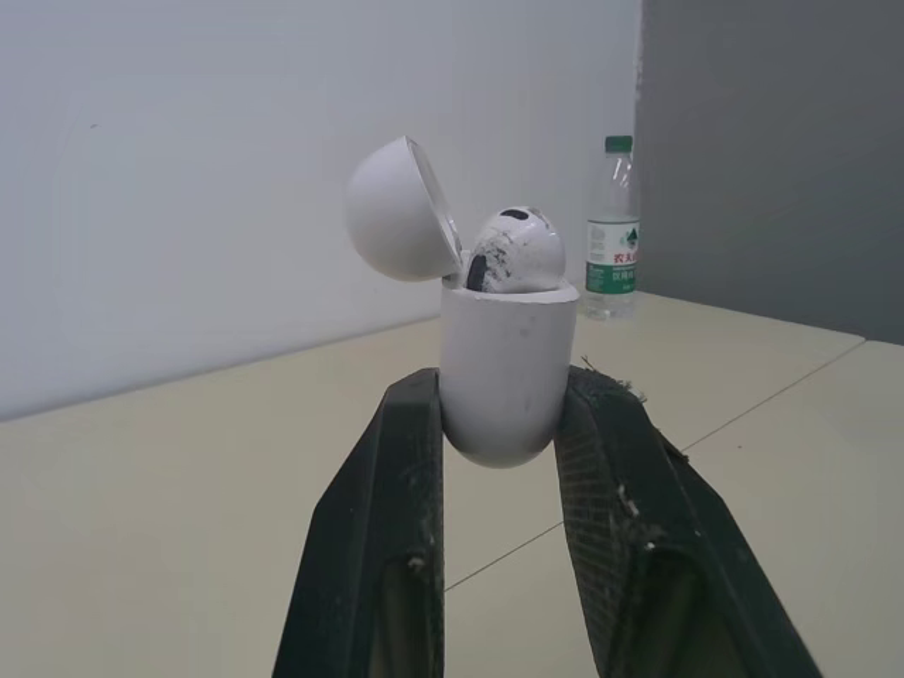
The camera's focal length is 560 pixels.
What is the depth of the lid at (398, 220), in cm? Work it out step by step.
Physical size ≈ 2.0 cm
Edges: (372, 152), (421, 280)
Size in the image = √((421 - 372)² + (280 - 152)²) = 137 px
Distance from the camera = focal length × physical size / size in the image = 560 × 2.0 / 137 = 8.2 cm
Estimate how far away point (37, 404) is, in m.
0.494
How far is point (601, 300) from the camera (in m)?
0.751
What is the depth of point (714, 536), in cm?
6.2
